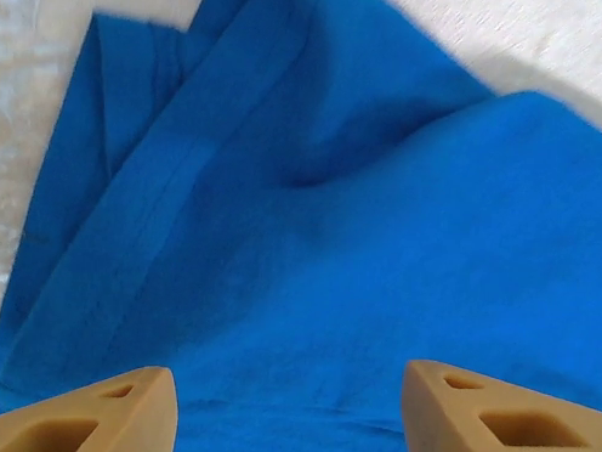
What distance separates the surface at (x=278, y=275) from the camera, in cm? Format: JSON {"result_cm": 13}
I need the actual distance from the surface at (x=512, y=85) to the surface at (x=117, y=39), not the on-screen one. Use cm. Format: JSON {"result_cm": 12}
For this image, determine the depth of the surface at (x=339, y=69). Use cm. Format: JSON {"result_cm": 13}
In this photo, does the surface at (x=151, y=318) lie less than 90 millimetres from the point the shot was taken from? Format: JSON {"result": false}
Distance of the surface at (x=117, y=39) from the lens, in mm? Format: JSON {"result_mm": 108}
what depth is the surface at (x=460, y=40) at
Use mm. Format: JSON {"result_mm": 145}
